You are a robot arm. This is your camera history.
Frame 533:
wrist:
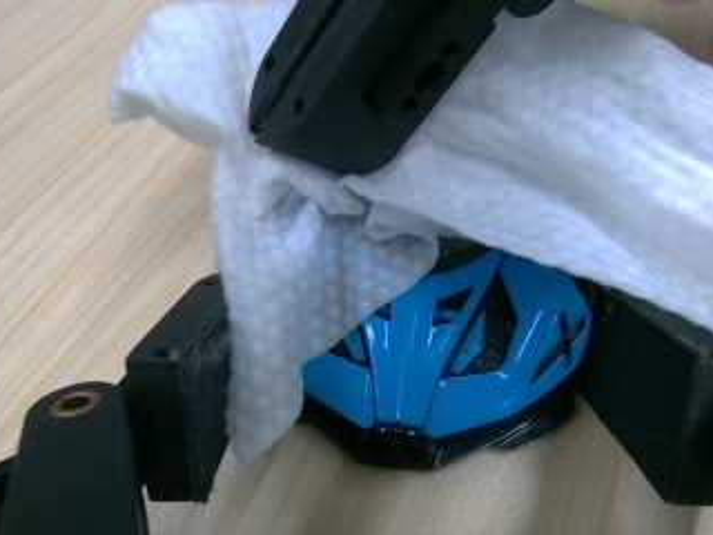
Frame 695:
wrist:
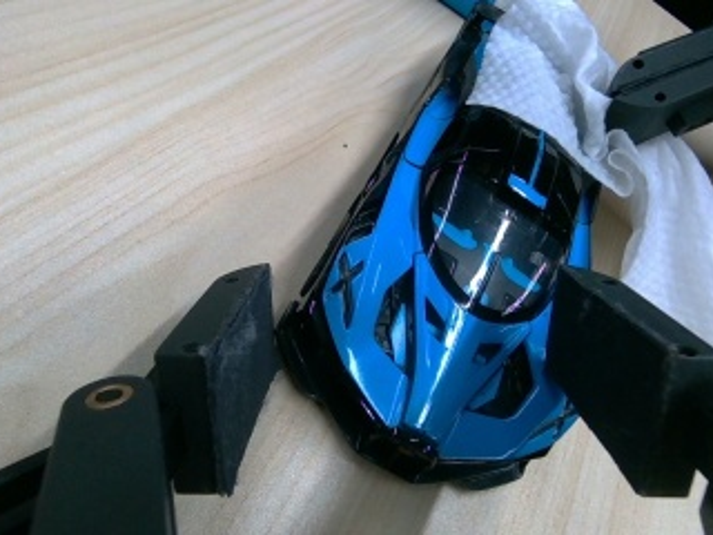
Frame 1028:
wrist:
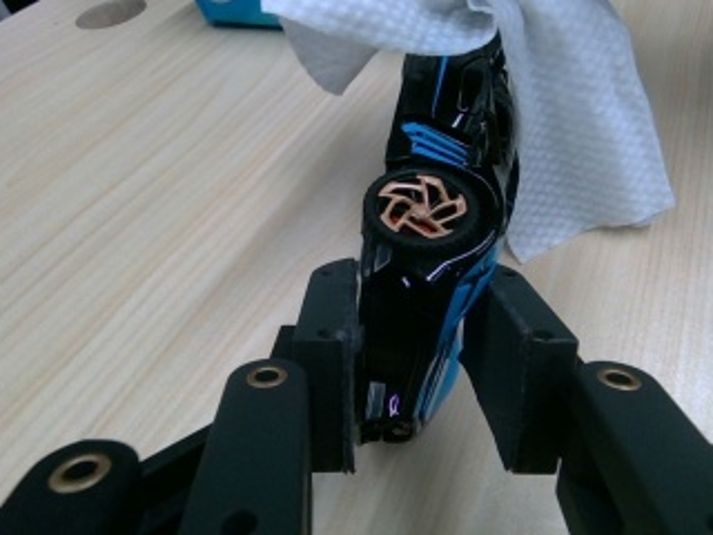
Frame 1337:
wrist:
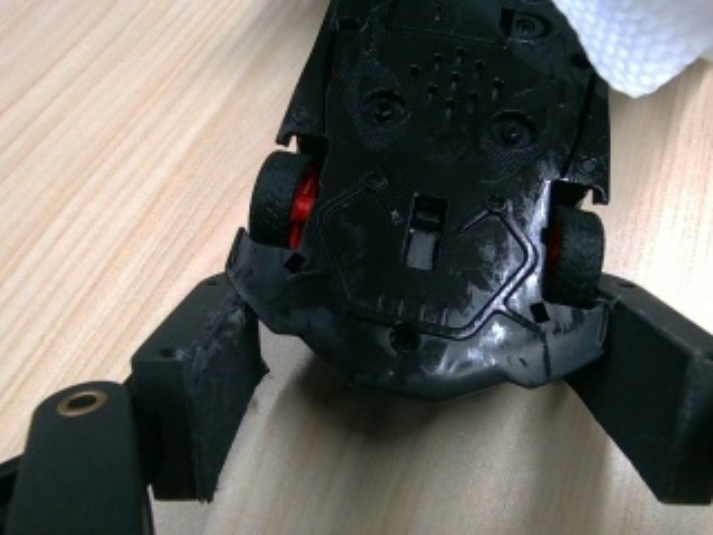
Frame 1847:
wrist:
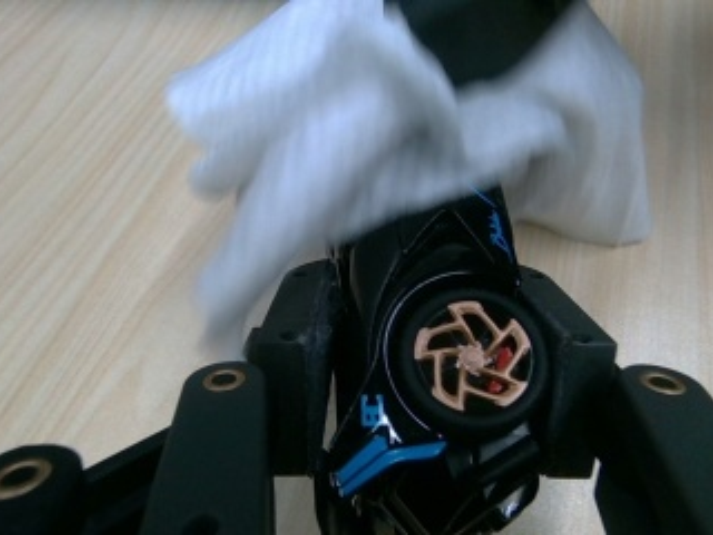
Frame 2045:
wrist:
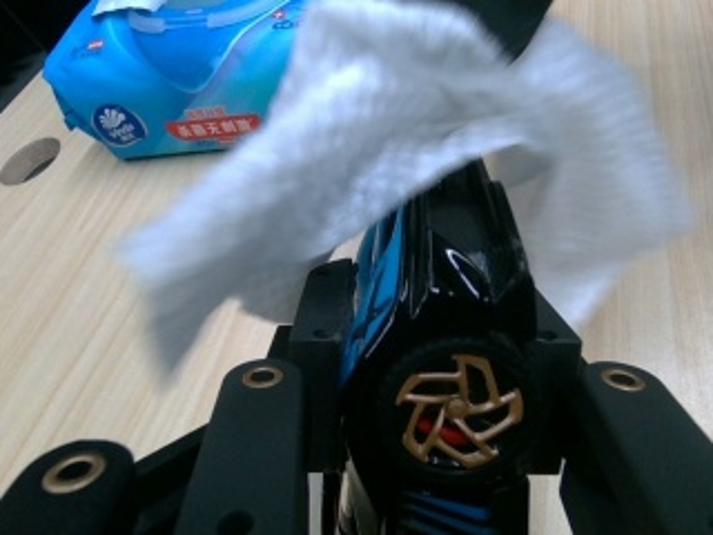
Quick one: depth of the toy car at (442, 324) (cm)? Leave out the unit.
7.0
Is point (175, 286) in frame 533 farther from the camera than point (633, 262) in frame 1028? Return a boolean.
False
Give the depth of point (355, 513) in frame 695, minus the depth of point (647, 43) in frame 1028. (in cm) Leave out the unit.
-13.8
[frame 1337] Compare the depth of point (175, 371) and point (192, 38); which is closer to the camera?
point (175, 371)
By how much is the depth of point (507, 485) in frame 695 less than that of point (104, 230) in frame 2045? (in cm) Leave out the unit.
18.1
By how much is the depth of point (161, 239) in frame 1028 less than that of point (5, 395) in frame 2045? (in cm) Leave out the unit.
5.3
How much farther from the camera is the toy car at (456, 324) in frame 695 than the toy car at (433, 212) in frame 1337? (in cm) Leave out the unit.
2.1
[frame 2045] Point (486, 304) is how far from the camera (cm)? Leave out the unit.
6.9
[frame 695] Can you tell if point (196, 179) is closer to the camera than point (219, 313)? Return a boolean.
False
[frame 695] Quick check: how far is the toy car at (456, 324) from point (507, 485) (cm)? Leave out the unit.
4.4
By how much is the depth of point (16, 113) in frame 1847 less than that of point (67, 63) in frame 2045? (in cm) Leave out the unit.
7.0
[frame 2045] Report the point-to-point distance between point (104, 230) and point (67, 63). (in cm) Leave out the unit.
9.7
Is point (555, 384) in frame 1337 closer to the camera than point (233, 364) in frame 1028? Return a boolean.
True
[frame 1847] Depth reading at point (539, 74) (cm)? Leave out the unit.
9.8
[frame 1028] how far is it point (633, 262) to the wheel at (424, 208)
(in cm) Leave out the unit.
10.9
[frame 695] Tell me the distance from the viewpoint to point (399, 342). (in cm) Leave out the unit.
10.1
